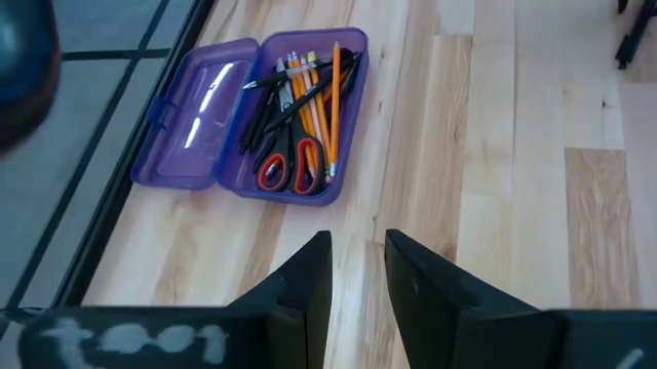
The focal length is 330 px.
Nudging the scissors sideways with fingers on its right side in the camera's view: toward the gripper or away from the gripper? Answer in JSON.
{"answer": "away from the gripper"}
In the camera's view, shifting the gripper which way, left or right, would widen the sideways gap to the scissors? Answer in JSON.
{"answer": "right"}
